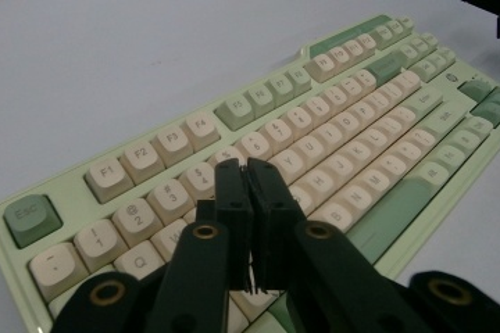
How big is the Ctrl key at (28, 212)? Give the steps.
Actual size ≈ 1.9 cm
Edges: (21, 198), (41, 238)
Apparent size = sqrt((41 - 21)^2 + (238 - 198)^2) = 45 px
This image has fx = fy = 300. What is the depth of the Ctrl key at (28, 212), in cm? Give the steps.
Distance = focal length * actual size / apparent size = 300 * 1.9 / 45 = 12.7 cm
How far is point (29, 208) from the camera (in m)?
0.130
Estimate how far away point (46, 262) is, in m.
0.121
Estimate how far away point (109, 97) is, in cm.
23.1
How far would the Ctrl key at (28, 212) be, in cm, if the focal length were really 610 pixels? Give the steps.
Distance = focal length * actual size / apparent size = 610 * 1.9 / 45 = 25.8 cm
